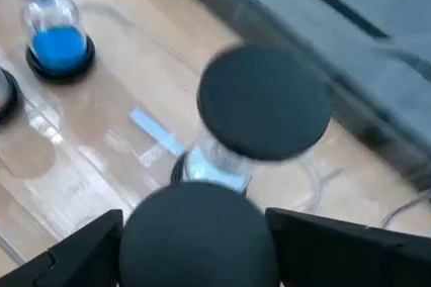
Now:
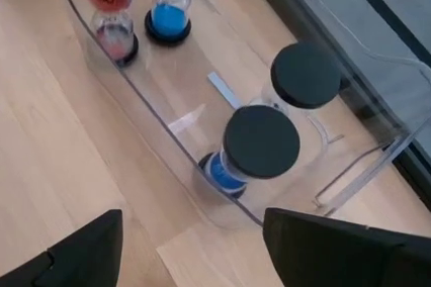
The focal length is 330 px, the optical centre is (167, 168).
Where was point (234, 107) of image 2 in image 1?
[172, 154]
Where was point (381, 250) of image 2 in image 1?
on the gripper
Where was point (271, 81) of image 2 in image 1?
[204, 122]
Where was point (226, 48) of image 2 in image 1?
[151, 70]
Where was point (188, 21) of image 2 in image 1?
[88, 43]
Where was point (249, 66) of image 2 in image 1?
[187, 90]
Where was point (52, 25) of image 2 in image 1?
out of view
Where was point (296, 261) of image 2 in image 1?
on the gripper
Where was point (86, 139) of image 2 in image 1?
out of view
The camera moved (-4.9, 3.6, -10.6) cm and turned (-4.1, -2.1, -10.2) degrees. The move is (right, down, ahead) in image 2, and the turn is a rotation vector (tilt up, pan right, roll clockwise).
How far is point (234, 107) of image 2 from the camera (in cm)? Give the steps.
Same point in image 1: (172, 154)
Lens distortion: small
With the camera's turn undone = (172, 154) rotated by (4.1, 2.1, 10.2) degrees = (189, 133)
Parallax in x = 189 - 234 = -45 px
Pixels from centre = 189 - 167 = 22 px
Depth = (focal length * move right - pixels from centre * move ahead) / parallax = (330 * (-4.9) - 22 * (-10.6)) / (-45) = (-1617 - (-233.2)) / (-45) = -1383.8 / (-45) = 30.8 cm
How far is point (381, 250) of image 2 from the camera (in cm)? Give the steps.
Same point in image 1: it moves with the camera, so can't triangulate
Depth ≈ 6.3 cm
